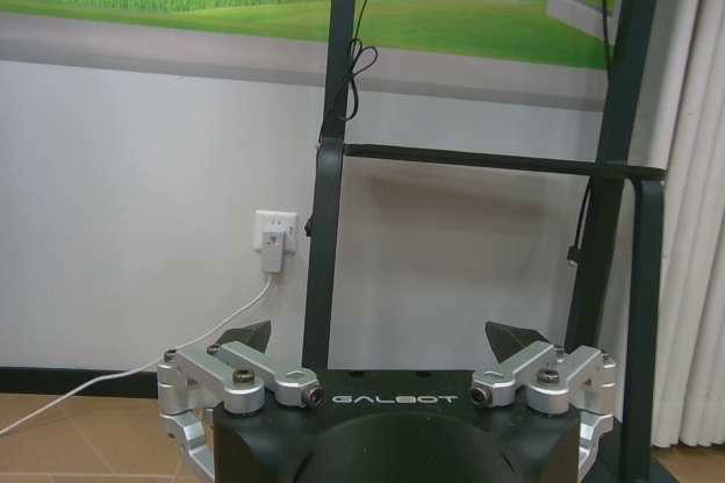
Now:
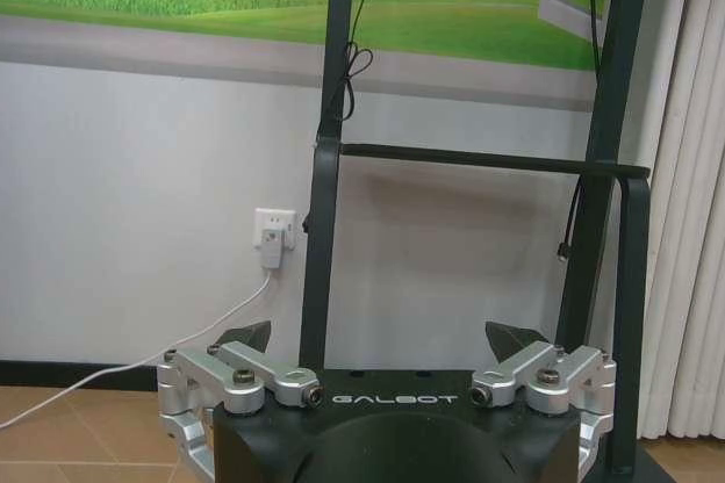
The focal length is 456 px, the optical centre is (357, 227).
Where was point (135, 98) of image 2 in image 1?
[132, 97]
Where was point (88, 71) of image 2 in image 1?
[84, 69]
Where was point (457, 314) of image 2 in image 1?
[462, 318]
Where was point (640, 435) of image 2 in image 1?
[652, 444]
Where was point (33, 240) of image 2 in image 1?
[27, 243]
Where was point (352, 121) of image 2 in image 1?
[355, 121]
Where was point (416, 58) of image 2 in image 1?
[421, 56]
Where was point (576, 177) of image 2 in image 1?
[586, 178]
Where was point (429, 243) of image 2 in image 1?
[434, 246]
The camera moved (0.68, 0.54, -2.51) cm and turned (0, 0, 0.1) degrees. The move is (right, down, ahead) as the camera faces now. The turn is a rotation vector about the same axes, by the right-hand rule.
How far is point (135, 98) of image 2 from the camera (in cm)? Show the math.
In image 1: (132, 97)
Lens distortion: small
Corrected for the turn = (132, 97) rotated by (0, 0, -0.1) degrees = (132, 97)
Disparity in x = 132 - 135 = -3 px, too small to triangulate
Estimated depth ≈ 90.7 cm
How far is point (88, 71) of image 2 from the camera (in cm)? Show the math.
In image 1: (84, 69)
Lens distortion: small
Corrected for the turn = (84, 69) rotated by (0, 0, -0.1) degrees = (84, 69)
Disparity in x = 84 - 88 = -4 px, too small to triangulate
Estimated depth ≈ 89.1 cm
